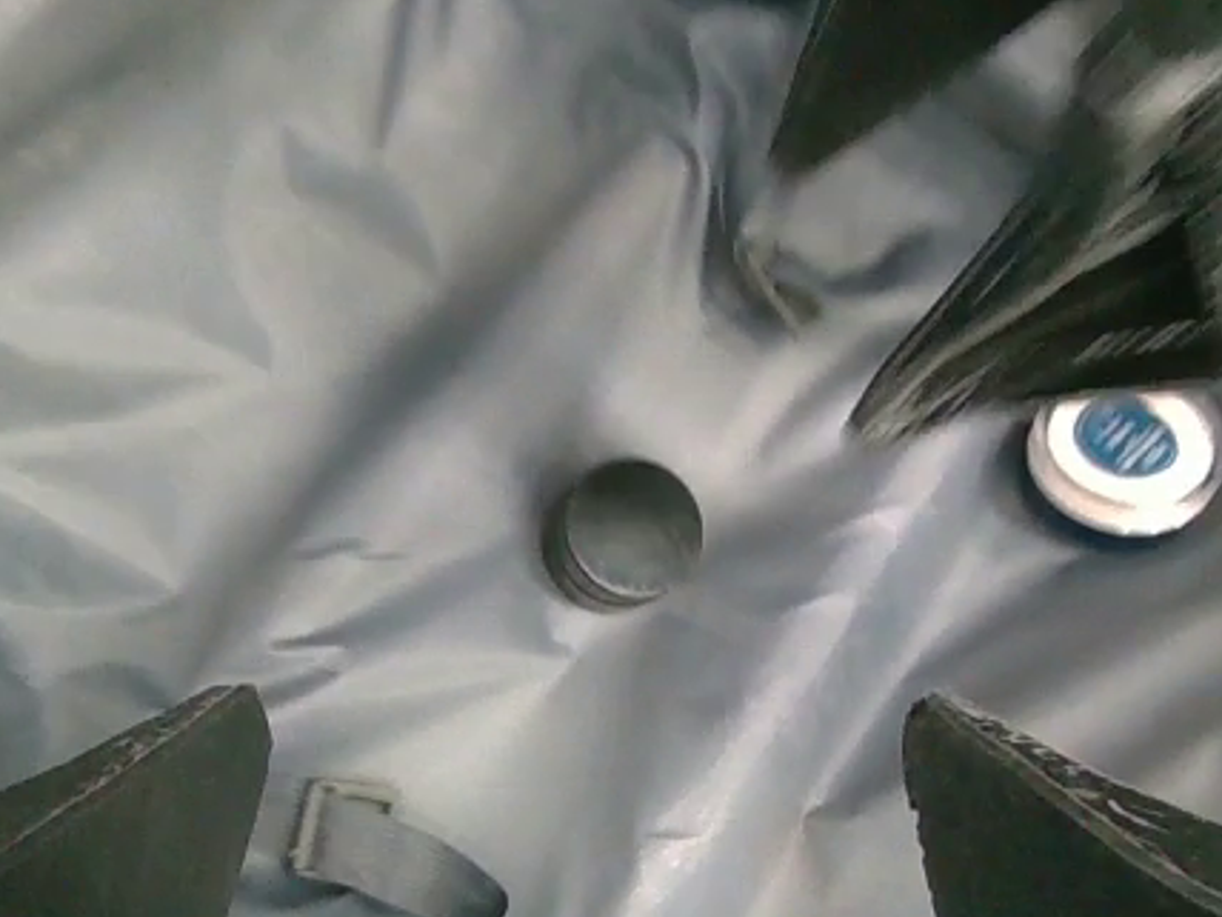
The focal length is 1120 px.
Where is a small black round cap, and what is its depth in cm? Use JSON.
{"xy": [623, 538], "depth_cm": 34.7}
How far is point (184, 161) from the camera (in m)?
0.34
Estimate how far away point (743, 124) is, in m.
0.39
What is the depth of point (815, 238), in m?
0.40
